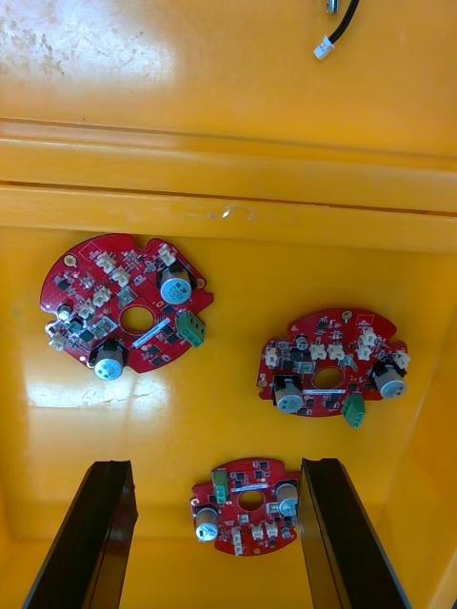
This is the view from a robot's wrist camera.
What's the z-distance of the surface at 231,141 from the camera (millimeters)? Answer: Somewhere near 187mm.
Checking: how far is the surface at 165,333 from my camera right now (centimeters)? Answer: That's 22.4cm.
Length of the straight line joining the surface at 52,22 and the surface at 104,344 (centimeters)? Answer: They're about 16.0cm apart.
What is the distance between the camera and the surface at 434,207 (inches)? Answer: The camera is 5.6in from the surface at 434,207.
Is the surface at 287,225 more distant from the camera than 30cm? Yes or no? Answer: no
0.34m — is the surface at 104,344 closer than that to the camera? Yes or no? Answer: yes
